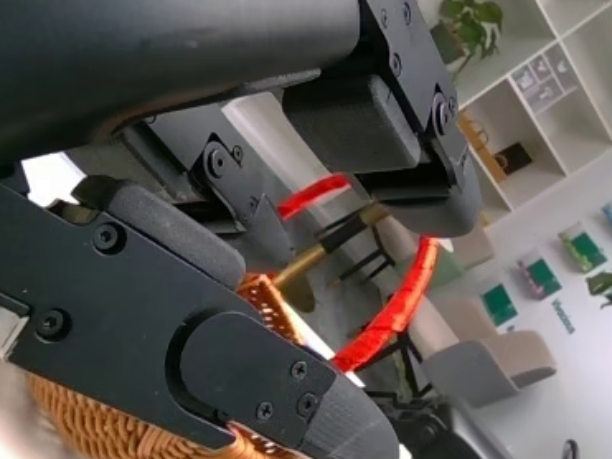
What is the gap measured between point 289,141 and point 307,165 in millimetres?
180

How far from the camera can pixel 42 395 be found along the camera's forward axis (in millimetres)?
360

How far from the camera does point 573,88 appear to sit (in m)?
3.679

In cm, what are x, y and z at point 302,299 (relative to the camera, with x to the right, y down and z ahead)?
(-1.2, 31.7, 296.3)

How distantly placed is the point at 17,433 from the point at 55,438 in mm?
23

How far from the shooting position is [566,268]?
335.1 centimetres

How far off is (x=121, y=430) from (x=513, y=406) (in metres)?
2.974

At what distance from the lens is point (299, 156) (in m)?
3.639

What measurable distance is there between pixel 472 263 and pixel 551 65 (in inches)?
48.15

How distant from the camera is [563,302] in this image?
3223mm

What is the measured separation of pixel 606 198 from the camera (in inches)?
136.62

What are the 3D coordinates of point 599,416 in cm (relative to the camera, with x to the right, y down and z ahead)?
(124.5, 79.6, 268.7)

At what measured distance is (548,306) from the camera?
3273 mm

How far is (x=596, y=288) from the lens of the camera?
2.018 m

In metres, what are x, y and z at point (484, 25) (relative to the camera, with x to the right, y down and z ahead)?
(1.005, -1.151, 3.634)

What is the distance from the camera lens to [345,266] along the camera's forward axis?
3771mm
